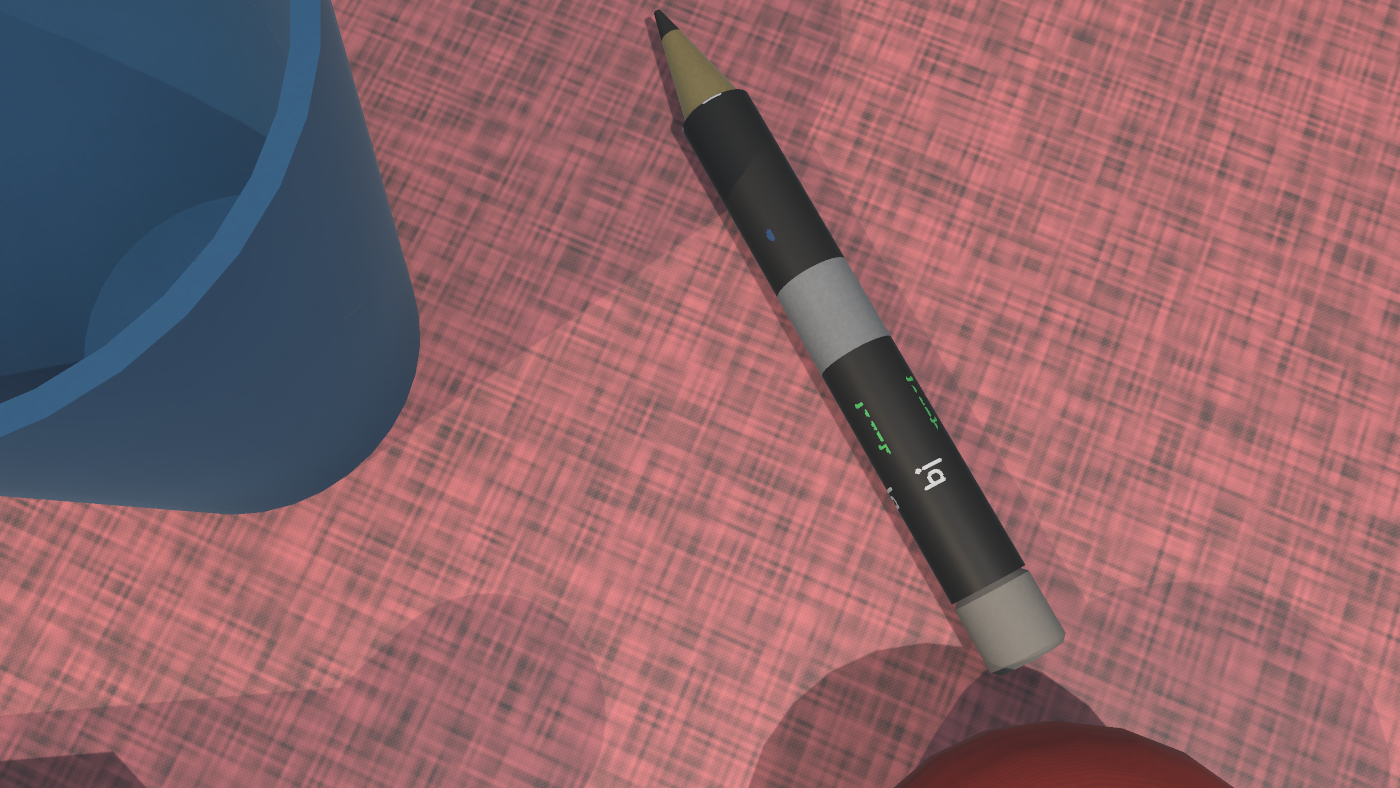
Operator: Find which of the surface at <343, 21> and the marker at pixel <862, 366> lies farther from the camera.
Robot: Probably the surface at <343, 21>.
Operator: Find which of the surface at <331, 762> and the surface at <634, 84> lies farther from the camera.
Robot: Probably the surface at <634, 84>.
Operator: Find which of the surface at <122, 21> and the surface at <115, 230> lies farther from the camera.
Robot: Probably the surface at <115, 230>.
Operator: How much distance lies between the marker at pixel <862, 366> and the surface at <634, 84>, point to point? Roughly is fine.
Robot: I'd say 71 mm.
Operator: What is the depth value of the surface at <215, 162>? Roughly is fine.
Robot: Maybe 206 mm.
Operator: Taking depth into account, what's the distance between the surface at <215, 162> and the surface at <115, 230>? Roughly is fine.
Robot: Close to 21 mm.
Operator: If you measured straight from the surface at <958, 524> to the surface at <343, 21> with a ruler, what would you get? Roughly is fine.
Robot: My estimate is 146 mm.
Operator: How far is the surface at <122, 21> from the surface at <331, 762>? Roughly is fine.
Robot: It comes to 117 mm.
